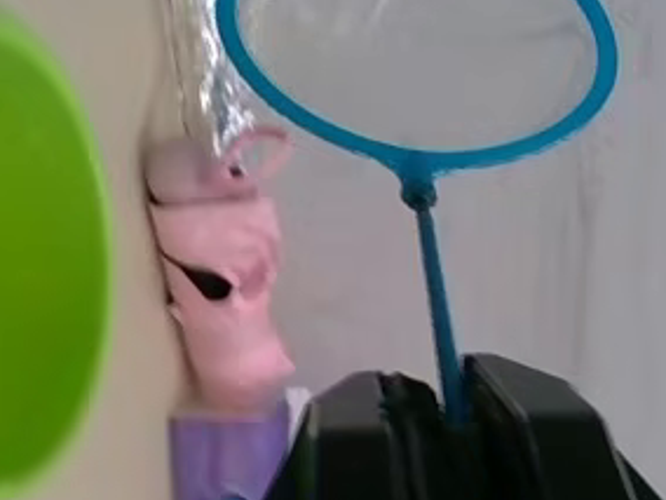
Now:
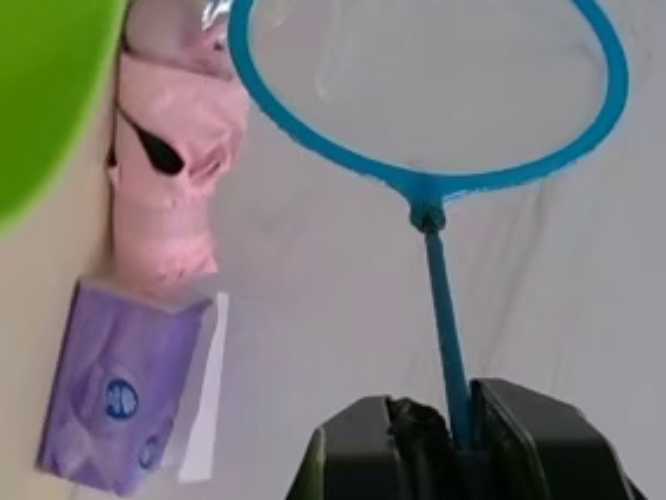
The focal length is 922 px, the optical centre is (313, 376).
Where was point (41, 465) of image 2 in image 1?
out of view
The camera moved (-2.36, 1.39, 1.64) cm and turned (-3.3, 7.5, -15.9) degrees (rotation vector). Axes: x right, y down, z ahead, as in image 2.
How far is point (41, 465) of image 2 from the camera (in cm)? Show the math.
Match in image 1: out of view, so can't triangulate
Depth by eye ≈ 59.1 cm
